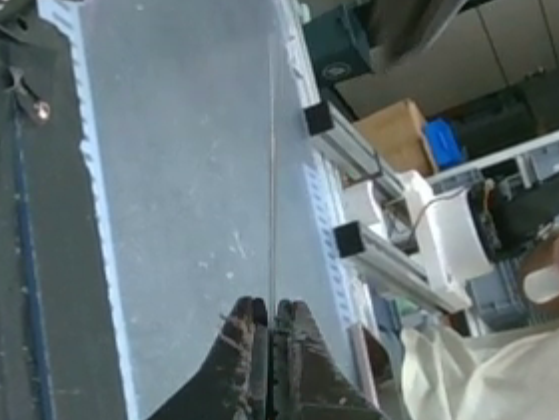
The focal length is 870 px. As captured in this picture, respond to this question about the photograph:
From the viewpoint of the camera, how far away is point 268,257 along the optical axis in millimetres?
614

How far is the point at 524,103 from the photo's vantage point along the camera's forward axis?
4333 millimetres

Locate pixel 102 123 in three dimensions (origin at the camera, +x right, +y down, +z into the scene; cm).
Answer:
(-9.2, -4.5, 44.7)

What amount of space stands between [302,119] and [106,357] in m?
0.481

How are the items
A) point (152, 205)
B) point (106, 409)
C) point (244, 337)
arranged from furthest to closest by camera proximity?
1. point (152, 205)
2. point (106, 409)
3. point (244, 337)

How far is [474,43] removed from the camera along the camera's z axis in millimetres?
4251

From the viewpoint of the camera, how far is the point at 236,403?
9.6 cm

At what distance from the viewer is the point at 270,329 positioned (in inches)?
4.99

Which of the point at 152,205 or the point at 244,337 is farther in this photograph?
the point at 152,205

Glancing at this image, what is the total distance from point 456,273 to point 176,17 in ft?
1.862

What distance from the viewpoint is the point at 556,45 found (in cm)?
426.1

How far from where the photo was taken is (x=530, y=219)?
1.035 m

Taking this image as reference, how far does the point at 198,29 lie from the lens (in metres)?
0.638

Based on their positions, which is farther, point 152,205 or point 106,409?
point 152,205

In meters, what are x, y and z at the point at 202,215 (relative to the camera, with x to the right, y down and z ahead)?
(-0.047, 0.003, 0.529)

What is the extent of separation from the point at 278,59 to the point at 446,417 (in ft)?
1.729

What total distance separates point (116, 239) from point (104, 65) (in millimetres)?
108

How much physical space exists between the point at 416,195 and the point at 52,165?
2.274 ft

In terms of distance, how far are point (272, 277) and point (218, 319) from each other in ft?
0.386

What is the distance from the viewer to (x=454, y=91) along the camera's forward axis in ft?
14.600

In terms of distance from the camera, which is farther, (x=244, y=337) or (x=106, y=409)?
(x=106, y=409)

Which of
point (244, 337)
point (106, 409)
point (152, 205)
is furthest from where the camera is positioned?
point (152, 205)

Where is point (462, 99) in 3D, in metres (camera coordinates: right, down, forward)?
(0.947, -0.575, 4.480)
